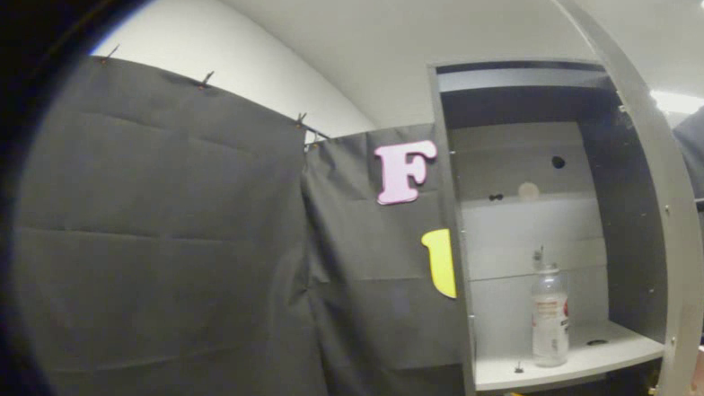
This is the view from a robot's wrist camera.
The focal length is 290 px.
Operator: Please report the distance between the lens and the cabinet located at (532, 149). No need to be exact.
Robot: The depth is 695 mm.
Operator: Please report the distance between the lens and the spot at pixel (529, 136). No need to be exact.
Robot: The depth is 707 mm.
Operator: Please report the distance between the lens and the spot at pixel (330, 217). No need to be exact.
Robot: The depth is 1343 mm.
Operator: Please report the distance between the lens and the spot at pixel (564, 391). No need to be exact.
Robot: The depth is 426 mm.
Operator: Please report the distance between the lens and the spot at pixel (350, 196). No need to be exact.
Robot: The depth is 1395 mm.
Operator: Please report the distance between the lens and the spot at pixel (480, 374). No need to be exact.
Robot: The depth is 396 mm.
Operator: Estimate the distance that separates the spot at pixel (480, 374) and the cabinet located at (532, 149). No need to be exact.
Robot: Just about 685 mm.
